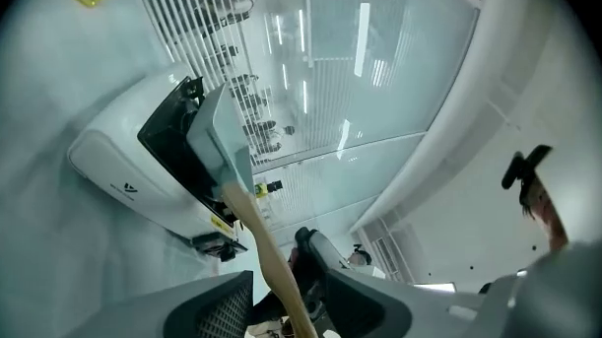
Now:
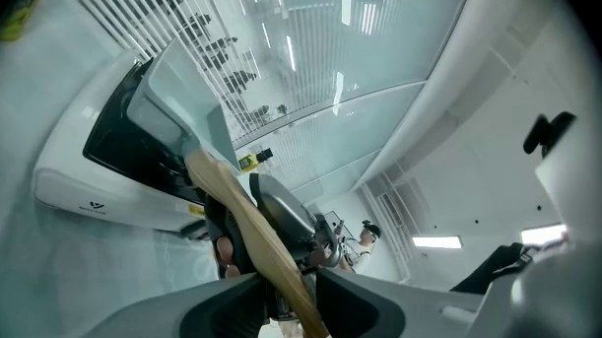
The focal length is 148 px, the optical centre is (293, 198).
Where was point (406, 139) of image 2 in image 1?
[403, 186]
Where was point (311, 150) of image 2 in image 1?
[314, 189]
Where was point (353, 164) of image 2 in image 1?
[351, 206]
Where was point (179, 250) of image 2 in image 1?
[185, 258]
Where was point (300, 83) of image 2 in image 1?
[310, 126]
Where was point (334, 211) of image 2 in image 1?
hidden
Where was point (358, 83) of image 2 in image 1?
[362, 131]
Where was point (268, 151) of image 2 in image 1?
[278, 183]
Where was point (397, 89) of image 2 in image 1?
[397, 139]
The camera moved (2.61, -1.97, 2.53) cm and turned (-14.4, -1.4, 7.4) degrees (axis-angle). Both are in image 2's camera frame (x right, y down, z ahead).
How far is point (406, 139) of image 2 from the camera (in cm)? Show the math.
In image 1: (403, 186)
Lens distortion: too large to triangulate
Estimated depth ≈ 170.3 cm
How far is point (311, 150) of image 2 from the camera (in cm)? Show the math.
In image 1: (314, 189)
Lens distortion: small
Corrected for the turn = (314, 189) rotated by (14.4, 1.4, -7.4) degrees = (315, 147)
Shift in x = 315 - 311 = 4 px, too small to triangulate
Estimated depth ≈ 117.5 cm
